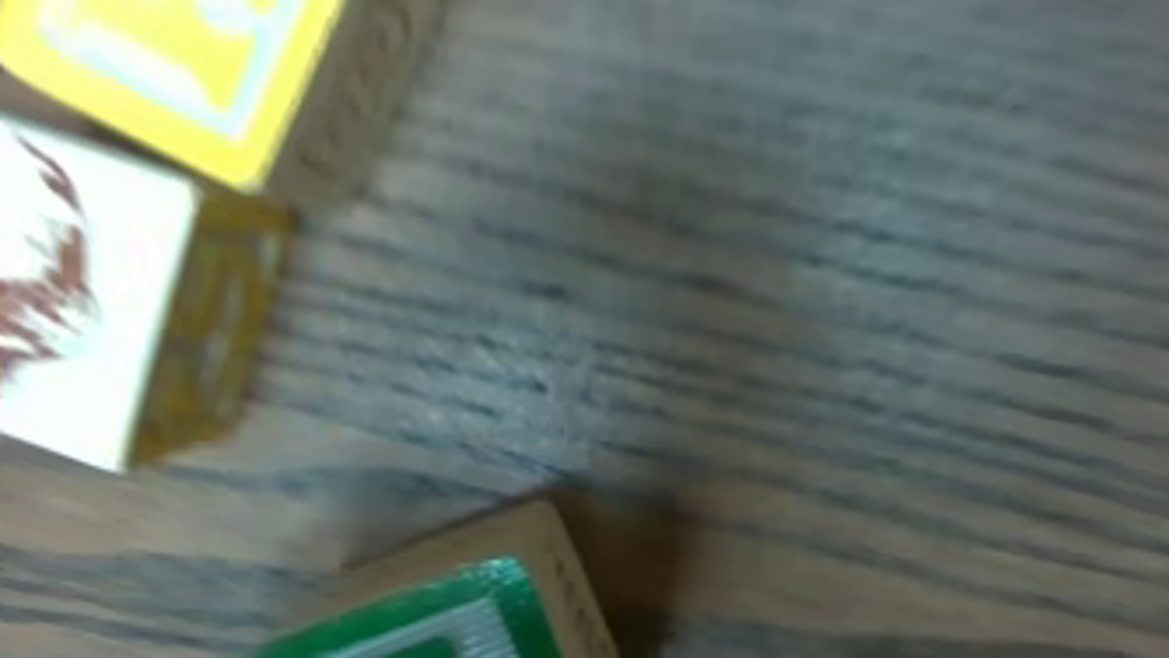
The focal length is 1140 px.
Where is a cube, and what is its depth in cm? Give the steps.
Pixel: (61, 281)
Opposite edges: (11, 434), (104, 148)
Size in the image = sqrt((104 - 11)^2 + (434 - 148)^2) = 301 px
Actual size: about 2.9 cm
Distance from the camera = focal length * actual size / size in the image = 1140 * 2.9 / 301 = 11.0 cm
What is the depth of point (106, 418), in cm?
11.0
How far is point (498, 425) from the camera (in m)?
0.14
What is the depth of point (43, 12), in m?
0.11
